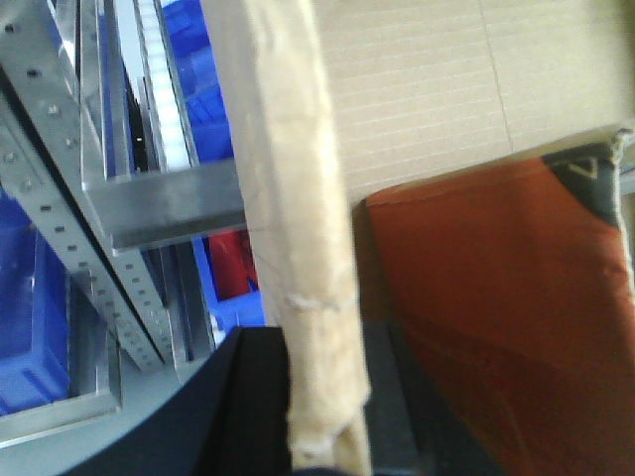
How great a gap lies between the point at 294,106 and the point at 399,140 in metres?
0.205

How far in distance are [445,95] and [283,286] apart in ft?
0.752

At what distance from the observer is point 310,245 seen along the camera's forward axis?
0.075 m

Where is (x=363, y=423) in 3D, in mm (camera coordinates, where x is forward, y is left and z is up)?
(75, -9, -32)

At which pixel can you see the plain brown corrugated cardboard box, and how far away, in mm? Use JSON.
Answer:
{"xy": [428, 89], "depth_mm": 277}

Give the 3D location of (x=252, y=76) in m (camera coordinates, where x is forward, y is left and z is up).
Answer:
(0.076, 0.008, 0.022)

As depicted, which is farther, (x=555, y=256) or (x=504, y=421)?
(x=504, y=421)

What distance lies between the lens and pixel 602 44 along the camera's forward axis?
0.307m

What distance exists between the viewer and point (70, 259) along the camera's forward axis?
693mm

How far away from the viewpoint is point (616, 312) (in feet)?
0.380

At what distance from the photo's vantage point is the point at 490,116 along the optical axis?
0.286 m

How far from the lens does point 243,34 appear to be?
76mm

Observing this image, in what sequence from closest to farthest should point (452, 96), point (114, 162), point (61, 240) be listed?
point (452, 96)
point (114, 162)
point (61, 240)

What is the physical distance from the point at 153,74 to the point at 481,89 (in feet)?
1.623

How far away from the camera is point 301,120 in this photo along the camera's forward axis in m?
0.074

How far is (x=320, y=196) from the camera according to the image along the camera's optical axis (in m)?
0.075

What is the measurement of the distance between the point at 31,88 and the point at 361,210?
1.114 ft

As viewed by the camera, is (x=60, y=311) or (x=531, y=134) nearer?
(x=531, y=134)
